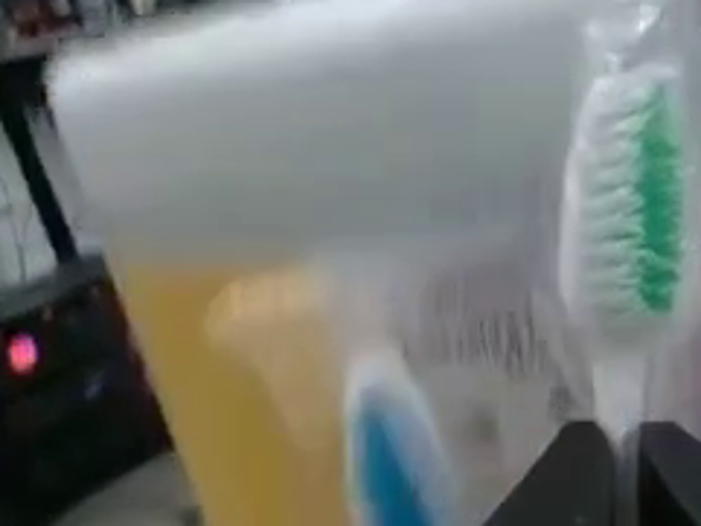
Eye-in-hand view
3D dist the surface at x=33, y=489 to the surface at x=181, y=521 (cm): 39.0
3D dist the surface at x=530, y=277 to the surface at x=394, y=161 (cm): 2.3
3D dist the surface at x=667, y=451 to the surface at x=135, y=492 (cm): 234.7
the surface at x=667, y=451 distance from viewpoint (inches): 3.6
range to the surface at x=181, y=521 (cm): 212.8
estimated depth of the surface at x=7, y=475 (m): 2.265
